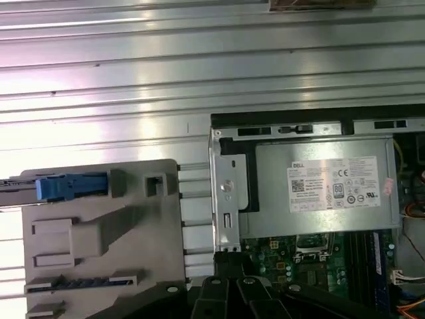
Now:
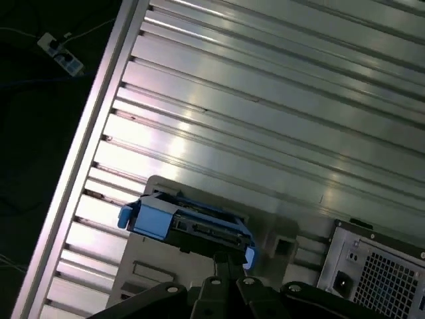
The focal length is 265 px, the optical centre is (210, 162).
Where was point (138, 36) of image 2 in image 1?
out of view
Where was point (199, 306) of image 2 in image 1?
on the gripper
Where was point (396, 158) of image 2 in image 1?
[243, 64]
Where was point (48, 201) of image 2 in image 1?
hidden
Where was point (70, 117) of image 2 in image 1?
hidden
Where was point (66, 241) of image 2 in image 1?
out of view
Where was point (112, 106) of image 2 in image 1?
out of view
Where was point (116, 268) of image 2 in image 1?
[25, 269]
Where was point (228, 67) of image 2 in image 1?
[56, 45]
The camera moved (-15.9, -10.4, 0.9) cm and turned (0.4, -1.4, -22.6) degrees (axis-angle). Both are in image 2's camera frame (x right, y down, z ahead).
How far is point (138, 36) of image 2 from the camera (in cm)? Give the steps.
Match in image 1: out of view, so can't triangulate
Depth by eye ≈ 37.6 cm
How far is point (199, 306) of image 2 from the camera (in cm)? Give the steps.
Match in image 1: it moves with the camera, so can't triangulate
Depth by eye ≈ 9.1 cm
